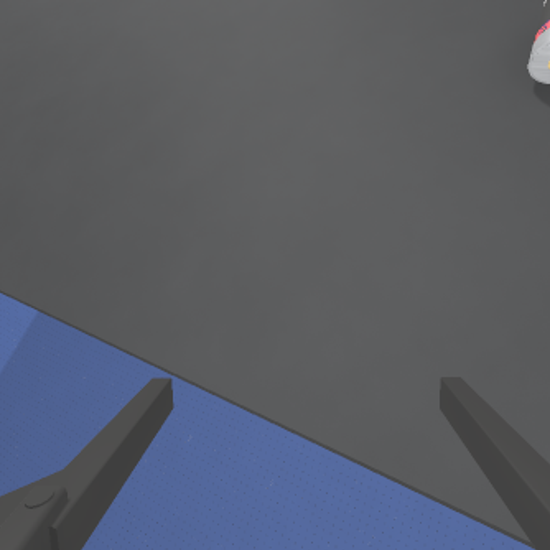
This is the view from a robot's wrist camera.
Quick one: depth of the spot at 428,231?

20.2 cm

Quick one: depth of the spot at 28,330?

114.5 cm

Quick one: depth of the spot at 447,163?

21.2 cm

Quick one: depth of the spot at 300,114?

26.3 cm

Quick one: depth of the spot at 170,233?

26.2 cm

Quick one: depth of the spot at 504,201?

19.3 cm

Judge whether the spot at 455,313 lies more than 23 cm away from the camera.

No

